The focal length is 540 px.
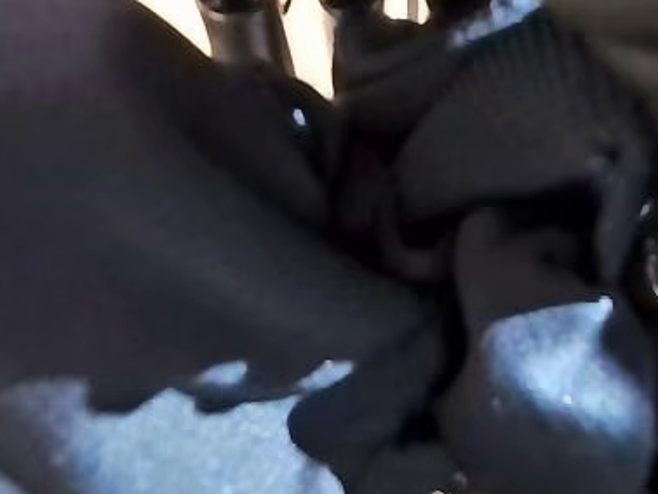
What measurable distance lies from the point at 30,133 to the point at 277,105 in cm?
3.6

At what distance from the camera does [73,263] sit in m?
0.080

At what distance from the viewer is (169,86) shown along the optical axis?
86 millimetres

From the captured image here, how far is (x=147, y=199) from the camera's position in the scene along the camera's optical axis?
79 mm

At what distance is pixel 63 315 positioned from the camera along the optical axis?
0.078 meters

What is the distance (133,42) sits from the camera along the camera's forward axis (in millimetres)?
86

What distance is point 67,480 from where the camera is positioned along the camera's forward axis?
2.83 inches

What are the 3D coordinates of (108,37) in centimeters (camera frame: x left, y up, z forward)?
(3.2, 3.1, 8.4)

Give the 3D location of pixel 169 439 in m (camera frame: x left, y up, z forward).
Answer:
(0.021, -0.026, 0.074)

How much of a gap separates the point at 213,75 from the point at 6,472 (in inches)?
2.50

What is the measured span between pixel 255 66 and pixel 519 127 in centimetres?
5.1

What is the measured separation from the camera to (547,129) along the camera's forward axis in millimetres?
69

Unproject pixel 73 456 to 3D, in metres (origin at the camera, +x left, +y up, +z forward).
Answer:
(0.032, -0.027, 0.072)

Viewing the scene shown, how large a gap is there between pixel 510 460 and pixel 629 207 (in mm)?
37

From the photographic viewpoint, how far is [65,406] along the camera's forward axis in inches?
2.93

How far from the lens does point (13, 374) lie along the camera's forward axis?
76 mm
